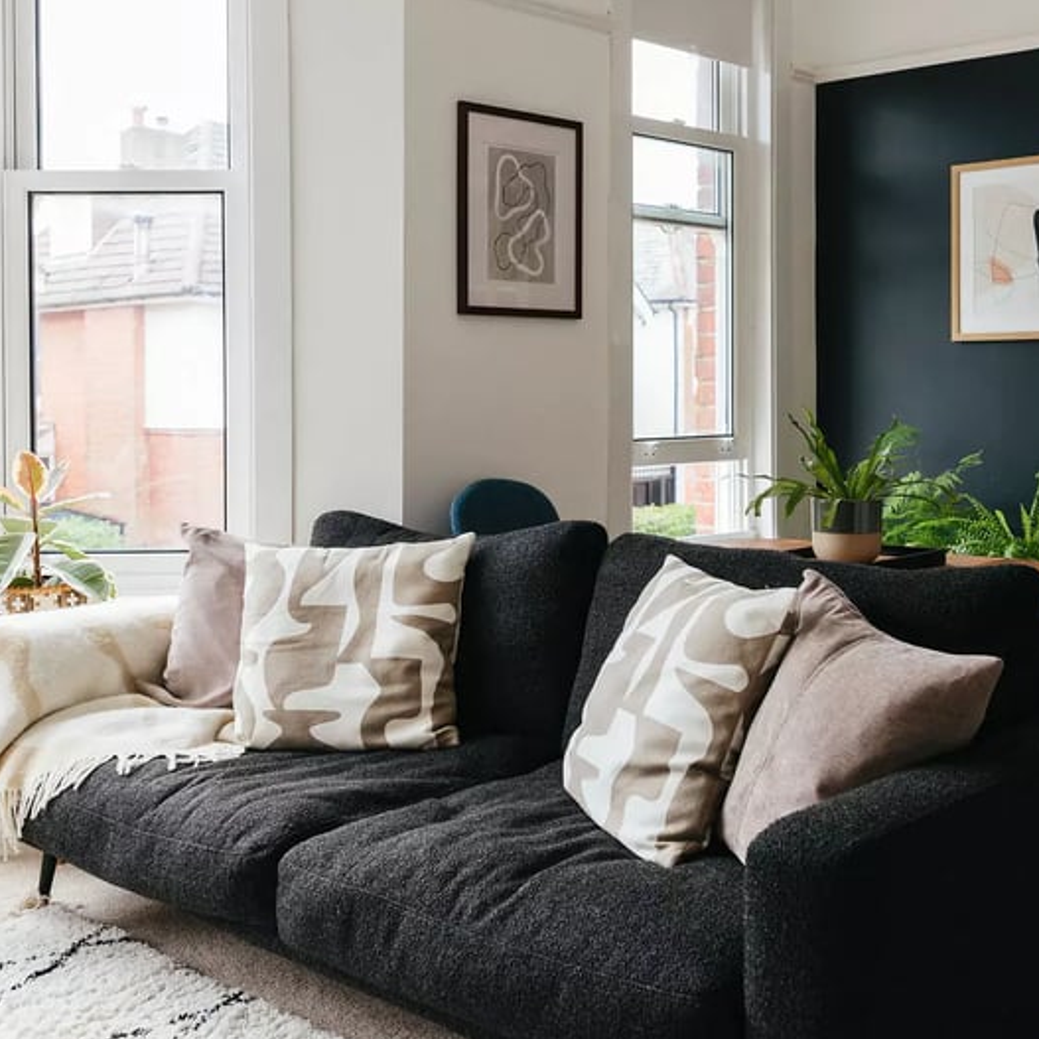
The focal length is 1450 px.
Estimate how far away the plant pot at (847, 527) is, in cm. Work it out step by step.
Opposite edges: (811, 532), (882, 532)
Real size ≈ 17.5 cm
Apparent size = 882 - 811 = 71 px
Distance from the camera = focal length · real size / apparent size = 1450 · 17.5 / 71 = 357.4 cm
